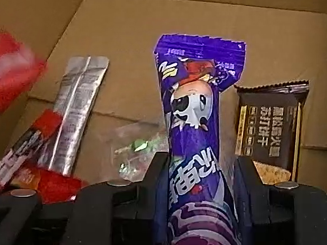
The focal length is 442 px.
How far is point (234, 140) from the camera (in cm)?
30.5
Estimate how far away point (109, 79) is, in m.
0.37
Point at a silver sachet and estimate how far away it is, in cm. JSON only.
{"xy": [78, 109], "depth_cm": 34.0}
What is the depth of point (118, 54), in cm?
38.4
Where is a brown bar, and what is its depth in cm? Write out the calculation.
Location: (270, 132)
Opposite edges: (235, 128), (301, 130)
Size in pixels = √((301 - 235)² + (130 - 128)²) = 66 px
Real size ≈ 4.4 cm
Distance = focal length × real size / size in pixels = 442 × 4.4 / 66 = 29.5 cm
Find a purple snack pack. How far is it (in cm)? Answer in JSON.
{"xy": [199, 138], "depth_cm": 13.0}
